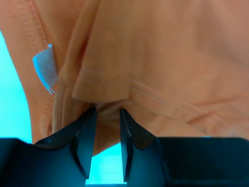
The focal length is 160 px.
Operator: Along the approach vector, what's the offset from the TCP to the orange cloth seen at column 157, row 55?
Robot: about 2 cm
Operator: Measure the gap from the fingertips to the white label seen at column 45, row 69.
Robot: about 6 cm
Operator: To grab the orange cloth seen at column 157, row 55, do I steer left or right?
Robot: right
